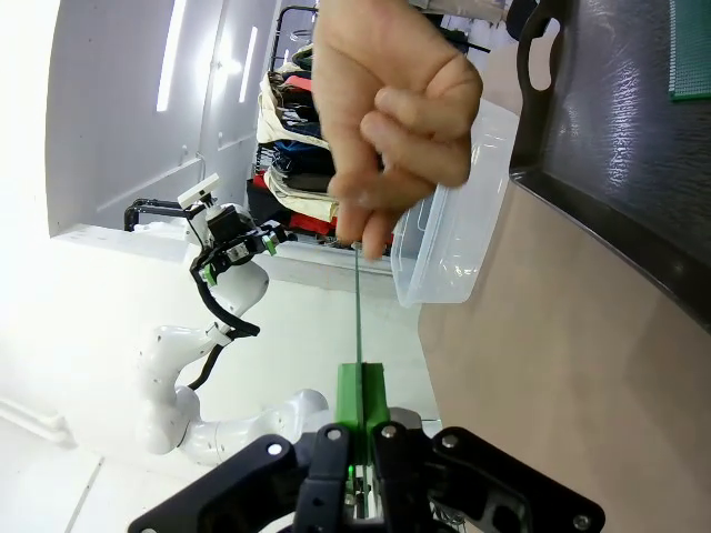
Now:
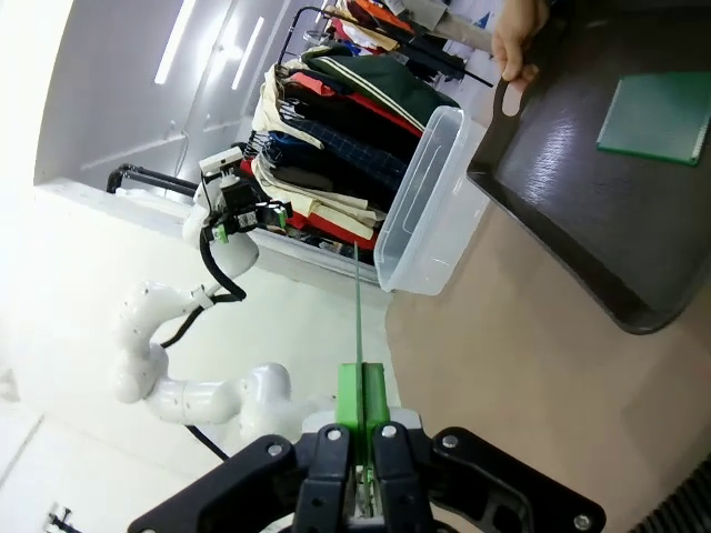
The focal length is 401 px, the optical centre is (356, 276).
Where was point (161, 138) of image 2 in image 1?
[176, 164]
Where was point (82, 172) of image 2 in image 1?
[99, 214]
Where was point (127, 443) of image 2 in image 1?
[187, 473]
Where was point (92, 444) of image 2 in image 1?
[153, 478]
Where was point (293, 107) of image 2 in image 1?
[295, 111]
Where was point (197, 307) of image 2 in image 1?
[214, 346]
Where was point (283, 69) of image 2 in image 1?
[277, 75]
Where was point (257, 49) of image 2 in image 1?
[256, 59]
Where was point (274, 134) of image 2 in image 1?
[281, 143]
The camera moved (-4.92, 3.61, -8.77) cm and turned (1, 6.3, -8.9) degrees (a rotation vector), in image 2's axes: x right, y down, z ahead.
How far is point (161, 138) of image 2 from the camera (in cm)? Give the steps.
Match in image 1: (176, 164)
Lens distortion: too large to triangulate
Depth ≈ 331.7 cm
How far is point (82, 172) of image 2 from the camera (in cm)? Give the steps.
Match in image 1: (99, 214)
Lens distortion: too large to triangulate
Depth ≈ 214.2 cm
